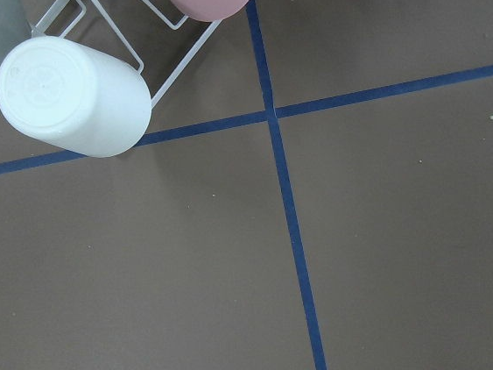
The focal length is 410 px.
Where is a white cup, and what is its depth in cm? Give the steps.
Location: (67, 94)
Edges: (56, 145), (91, 48)
Apparent size = sqrt((91 - 56)^2 + (145 - 48)^2) = 103 px
True size: about 6.0 cm
Distance from the camera = focal length * true size / apparent size = 410 * 6.0 / 103 = 23.9 cm
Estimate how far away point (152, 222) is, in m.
0.382
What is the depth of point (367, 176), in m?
0.375
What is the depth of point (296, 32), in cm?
37.9
